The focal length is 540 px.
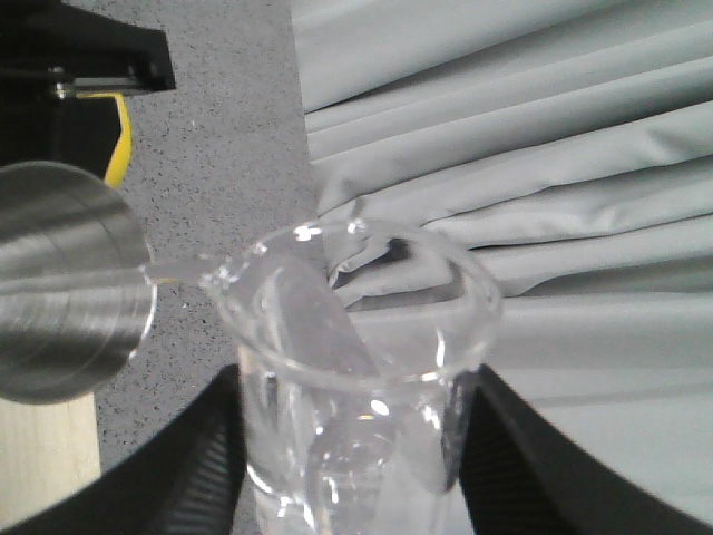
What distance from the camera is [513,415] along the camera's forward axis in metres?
0.091

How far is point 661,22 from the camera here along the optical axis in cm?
49.9

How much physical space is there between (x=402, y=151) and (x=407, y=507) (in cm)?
49.9

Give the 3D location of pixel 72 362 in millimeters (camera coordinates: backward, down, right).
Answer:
(-111, 22, -58)

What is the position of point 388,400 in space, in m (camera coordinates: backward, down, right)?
(-0.089, 0.024, 0.004)

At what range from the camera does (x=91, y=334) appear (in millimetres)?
114

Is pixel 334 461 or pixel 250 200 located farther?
pixel 250 200

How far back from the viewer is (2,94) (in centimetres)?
12.0

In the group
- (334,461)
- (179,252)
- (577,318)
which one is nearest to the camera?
(334,461)

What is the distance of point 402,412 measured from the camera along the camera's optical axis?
0.301 feet

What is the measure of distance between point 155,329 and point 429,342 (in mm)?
298

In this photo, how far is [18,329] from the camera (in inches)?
4.14

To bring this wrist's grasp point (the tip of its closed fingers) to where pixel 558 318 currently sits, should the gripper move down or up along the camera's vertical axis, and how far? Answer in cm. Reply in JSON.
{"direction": "down", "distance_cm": 2.6}

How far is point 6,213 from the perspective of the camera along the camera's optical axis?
0.107 meters

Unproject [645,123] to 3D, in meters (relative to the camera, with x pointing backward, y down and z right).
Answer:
(-0.474, -0.114, 0.245)

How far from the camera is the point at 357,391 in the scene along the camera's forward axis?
0.086 meters

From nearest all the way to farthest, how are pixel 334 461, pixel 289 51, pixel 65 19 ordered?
pixel 334 461, pixel 65 19, pixel 289 51

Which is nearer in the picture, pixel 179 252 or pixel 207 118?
pixel 179 252

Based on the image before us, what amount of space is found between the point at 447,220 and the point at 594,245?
0.442 feet

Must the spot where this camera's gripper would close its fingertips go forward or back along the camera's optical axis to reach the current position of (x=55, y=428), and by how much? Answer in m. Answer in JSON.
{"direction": "forward", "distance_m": 0.166}

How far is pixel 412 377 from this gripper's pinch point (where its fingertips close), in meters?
0.013

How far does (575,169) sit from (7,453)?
0.460m

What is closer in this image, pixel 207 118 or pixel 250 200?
pixel 207 118

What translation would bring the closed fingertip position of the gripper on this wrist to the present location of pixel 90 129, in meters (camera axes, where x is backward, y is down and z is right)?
(-0.012, -0.061, -0.064)

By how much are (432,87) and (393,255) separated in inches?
17.36

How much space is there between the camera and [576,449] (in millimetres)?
82

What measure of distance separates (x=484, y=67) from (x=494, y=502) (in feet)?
1.771
